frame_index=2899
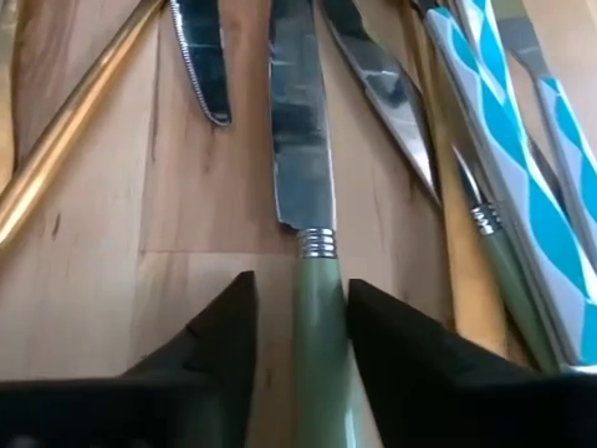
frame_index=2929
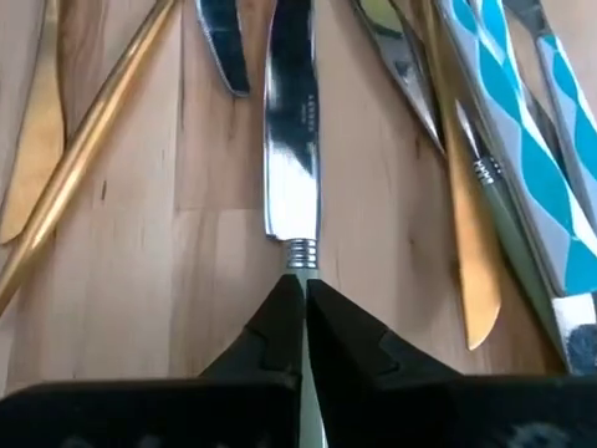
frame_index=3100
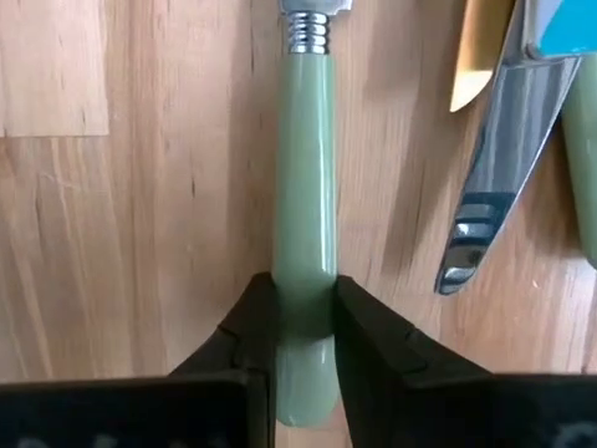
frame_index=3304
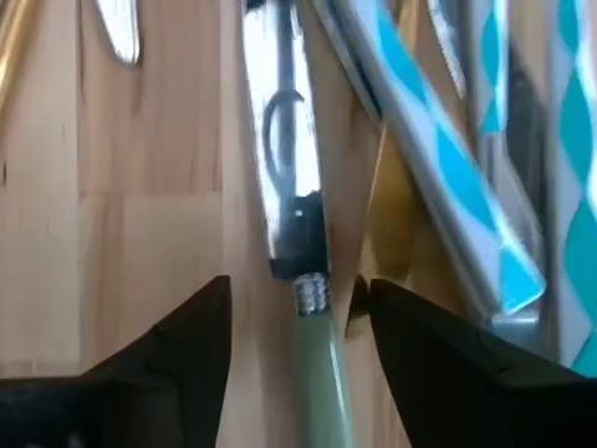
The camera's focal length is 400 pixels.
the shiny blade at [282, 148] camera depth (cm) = 11.5
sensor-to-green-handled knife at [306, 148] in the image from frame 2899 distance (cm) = 11.0
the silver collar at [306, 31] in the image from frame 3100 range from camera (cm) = 8.5
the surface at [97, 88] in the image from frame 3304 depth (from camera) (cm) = 11.7
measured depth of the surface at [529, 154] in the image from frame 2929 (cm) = 11.9
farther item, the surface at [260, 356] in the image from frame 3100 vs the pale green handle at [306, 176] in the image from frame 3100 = pale green handle at [306, 176] in the image from frame 3100
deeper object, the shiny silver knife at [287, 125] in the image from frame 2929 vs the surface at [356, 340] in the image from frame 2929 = shiny silver knife at [287, 125] in the image from frame 2929
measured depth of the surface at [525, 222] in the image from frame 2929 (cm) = 11.8
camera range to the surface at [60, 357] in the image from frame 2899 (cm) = 9.0
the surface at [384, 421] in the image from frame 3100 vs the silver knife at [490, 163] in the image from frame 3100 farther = silver knife at [490, 163] in the image from frame 3100
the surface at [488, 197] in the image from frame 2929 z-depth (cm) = 12.6
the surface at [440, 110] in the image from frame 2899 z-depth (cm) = 11.7
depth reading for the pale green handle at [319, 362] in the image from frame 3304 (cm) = 11.2
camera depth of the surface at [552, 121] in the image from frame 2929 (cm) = 14.3
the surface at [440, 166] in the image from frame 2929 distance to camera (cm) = 14.0
